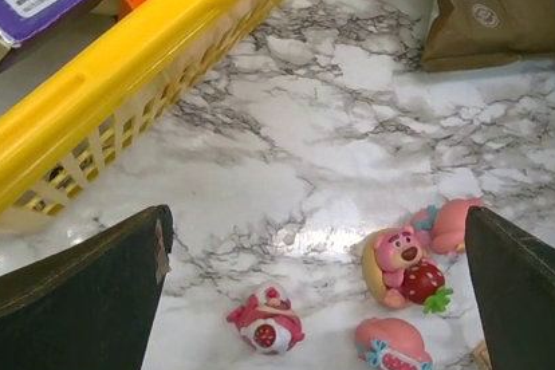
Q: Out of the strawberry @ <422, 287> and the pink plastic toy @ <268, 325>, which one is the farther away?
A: strawberry
